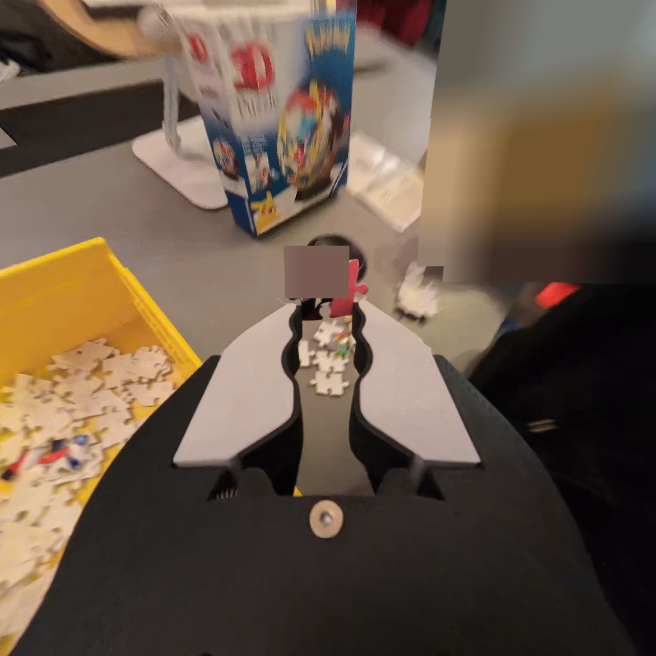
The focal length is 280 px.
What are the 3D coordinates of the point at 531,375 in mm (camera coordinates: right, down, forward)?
(169, 39, 229)

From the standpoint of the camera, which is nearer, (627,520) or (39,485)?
(627,520)

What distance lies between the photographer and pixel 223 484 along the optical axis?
2.39 inches

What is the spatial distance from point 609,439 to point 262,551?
22.7 cm

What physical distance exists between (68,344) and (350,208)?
1.300 ft

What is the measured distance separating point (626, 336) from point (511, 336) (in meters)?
0.094

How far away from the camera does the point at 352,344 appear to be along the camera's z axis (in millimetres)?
335

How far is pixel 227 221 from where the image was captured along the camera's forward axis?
1.242 feet

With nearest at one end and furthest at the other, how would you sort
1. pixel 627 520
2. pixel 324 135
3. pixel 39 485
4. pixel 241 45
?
1. pixel 627 520
2. pixel 39 485
3. pixel 241 45
4. pixel 324 135

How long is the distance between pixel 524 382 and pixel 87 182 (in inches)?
21.42

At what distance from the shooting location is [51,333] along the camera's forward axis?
23.6 centimetres

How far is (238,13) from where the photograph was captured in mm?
228

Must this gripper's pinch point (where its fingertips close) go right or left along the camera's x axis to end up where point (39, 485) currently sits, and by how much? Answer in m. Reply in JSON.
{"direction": "left", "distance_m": 0.226}

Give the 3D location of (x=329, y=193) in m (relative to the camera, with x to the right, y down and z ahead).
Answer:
(0.002, -0.209, 0.429)

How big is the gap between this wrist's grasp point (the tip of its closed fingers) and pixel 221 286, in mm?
233

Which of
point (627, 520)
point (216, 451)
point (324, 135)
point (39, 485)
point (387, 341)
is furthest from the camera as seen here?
point (324, 135)

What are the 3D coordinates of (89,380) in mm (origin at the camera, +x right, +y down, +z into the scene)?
(-223, 49, 257)

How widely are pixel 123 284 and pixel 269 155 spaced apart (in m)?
0.206

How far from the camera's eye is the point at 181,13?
0.229 m

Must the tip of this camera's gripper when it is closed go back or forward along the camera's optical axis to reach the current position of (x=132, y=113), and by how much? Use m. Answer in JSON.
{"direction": "forward", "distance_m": 0.283}

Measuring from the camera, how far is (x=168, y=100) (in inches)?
13.03

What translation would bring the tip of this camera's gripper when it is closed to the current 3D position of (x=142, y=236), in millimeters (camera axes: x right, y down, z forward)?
(-228, -102, 195)

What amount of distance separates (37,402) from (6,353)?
47 mm

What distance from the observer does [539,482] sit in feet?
0.191

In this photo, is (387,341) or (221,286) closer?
(387,341)

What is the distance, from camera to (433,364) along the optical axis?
3.50 inches
